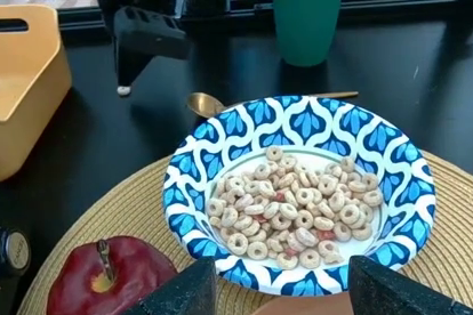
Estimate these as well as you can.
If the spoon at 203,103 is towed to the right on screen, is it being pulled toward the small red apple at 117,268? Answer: no
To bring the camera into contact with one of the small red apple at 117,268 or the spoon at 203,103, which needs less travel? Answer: the small red apple
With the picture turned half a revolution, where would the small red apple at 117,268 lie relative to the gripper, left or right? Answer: right
